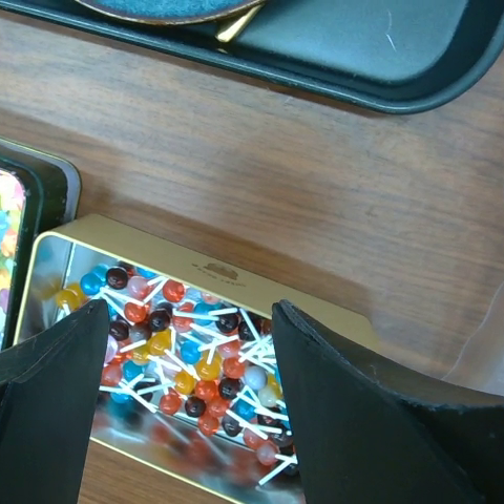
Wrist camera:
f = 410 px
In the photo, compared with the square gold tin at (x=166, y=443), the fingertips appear higher.
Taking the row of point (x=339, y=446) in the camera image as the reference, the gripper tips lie above it.
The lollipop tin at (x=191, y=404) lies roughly 0.14 meters from the fingertips.
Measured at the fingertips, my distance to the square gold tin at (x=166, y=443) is 0.15 meters.
